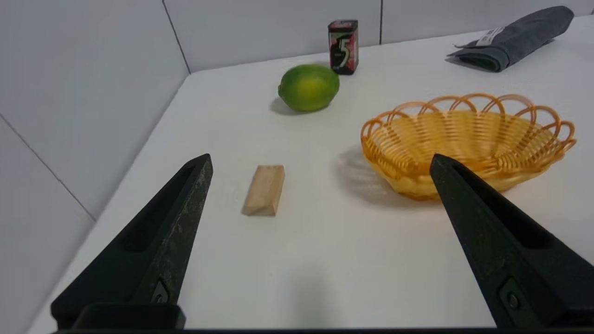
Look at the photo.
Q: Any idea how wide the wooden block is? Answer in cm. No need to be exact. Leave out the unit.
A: 3
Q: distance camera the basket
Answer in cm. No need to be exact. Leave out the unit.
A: 32
